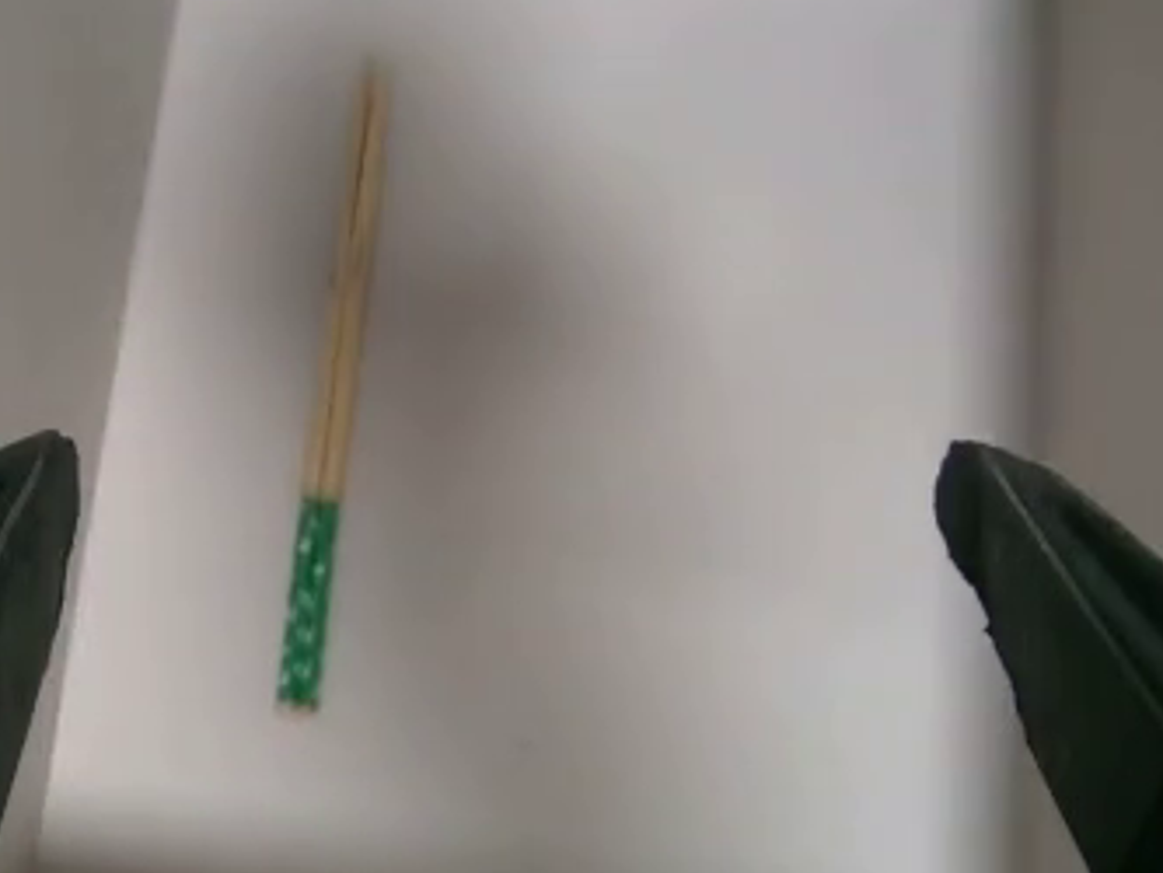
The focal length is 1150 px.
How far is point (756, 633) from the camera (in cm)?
38.1
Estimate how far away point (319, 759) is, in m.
0.393
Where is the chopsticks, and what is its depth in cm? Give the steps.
Location: (333, 399)
Edge pixels: (295, 711), (376, 70)
Size in the image = sqrt((376 - 295)^2 + (711 - 70)^2) = 646 px
Actual size: about 22.5 cm
Depth = focal length * actual size / size in the image = 1150 * 22.5 / 646 = 40.1 cm
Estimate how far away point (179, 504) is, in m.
0.403
